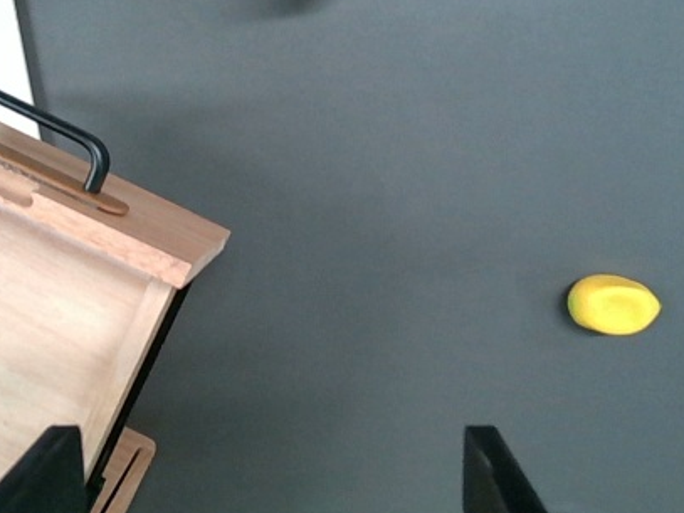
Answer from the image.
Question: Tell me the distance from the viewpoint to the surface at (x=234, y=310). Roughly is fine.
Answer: About 65 centimetres.

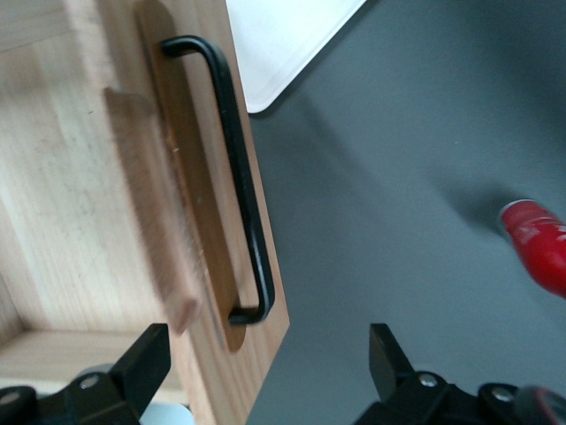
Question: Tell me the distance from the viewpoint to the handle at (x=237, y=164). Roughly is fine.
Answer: About 17 centimetres.

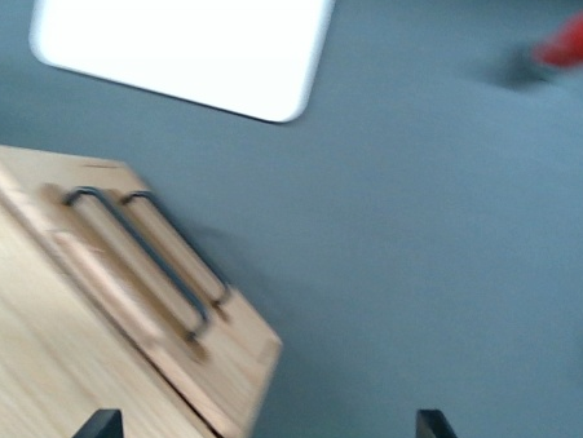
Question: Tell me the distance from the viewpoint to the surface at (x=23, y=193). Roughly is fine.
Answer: About 36 centimetres.

